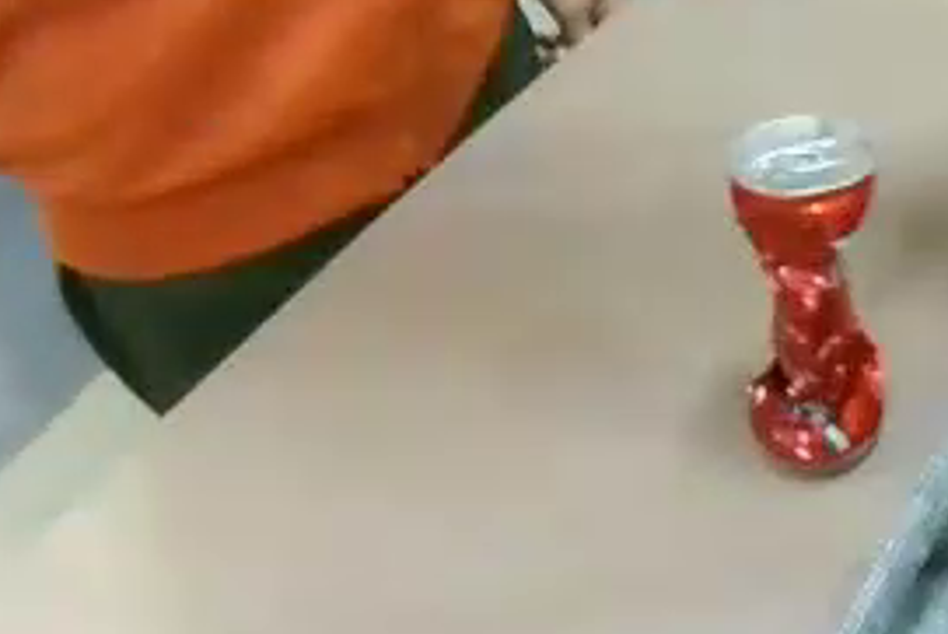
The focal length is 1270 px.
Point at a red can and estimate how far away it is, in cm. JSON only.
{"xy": [802, 169], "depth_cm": 41.8}
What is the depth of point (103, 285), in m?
0.66
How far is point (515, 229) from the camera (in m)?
0.60
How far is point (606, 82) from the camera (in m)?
0.69
